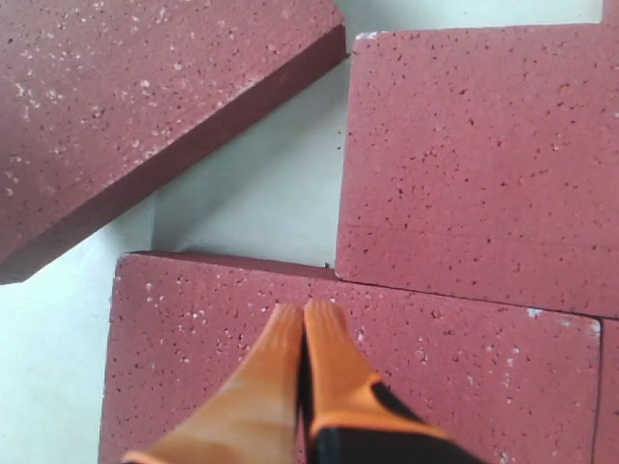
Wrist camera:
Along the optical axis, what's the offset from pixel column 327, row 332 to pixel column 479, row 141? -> It's 11 centimeters farther away.
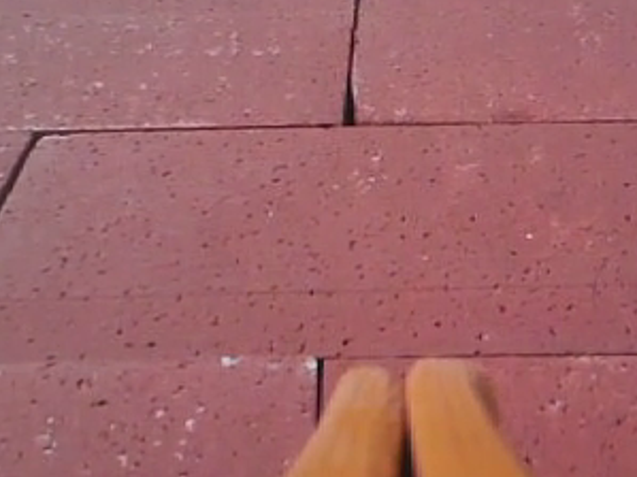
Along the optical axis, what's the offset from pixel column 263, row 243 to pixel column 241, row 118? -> It's 6 centimeters farther away.
